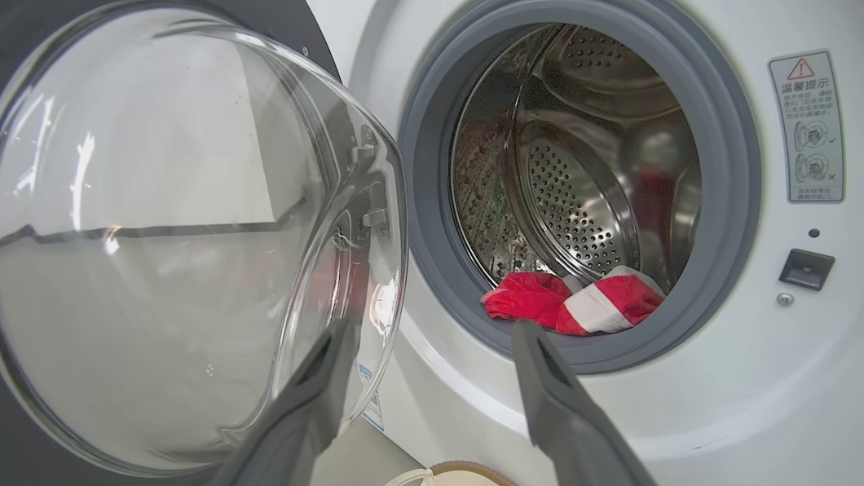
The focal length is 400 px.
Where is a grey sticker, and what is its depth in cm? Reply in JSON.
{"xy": [802, 72], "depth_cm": 20.4}
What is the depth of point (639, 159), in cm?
60.6
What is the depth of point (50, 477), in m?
0.18
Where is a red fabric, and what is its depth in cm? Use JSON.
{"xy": [531, 296], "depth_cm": 46.5}
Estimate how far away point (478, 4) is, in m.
0.33
